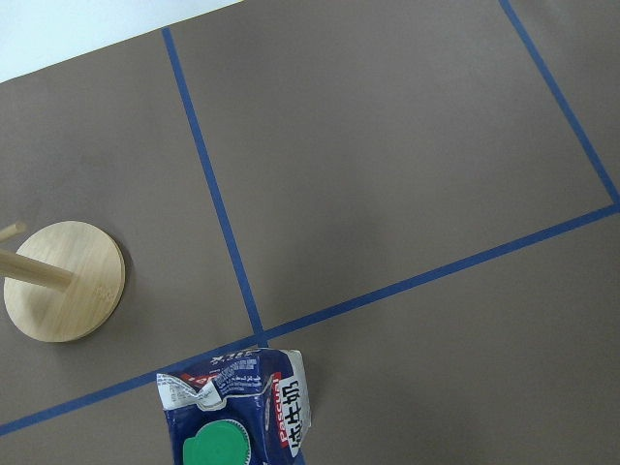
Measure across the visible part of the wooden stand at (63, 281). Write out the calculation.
True span ≈ 12.6 cm
Edges: (53, 225), (75, 338)
Apparent span = √((75 - 53)² + (338 - 225)²) = 115 px
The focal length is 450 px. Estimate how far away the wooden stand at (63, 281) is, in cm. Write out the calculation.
Depth = focal length × true span / apparent span = 450 × 12.6 / 115 = 49.3 cm
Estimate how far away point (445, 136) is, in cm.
50.1
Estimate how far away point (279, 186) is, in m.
0.50
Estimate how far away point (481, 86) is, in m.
0.51
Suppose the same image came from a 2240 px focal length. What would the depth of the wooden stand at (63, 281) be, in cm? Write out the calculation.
Depth = focal length × true span / apparent span = 2240 × 12.6 / 115 = 245.4 cm
